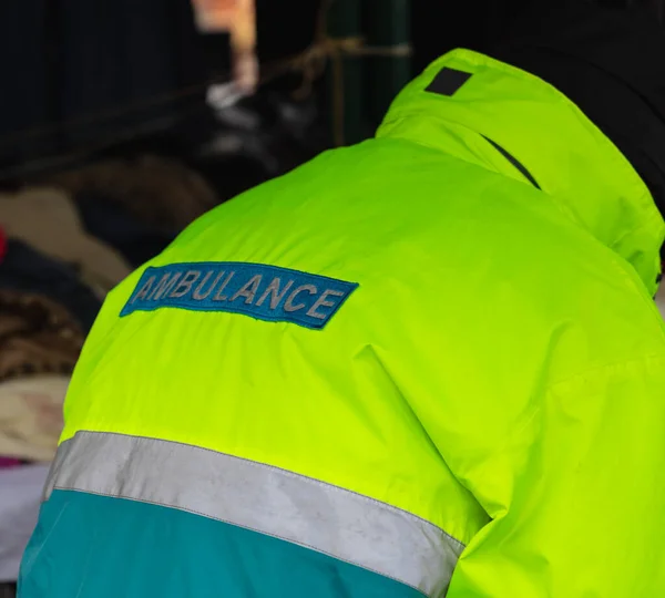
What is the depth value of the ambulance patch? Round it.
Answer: 1.9 meters.
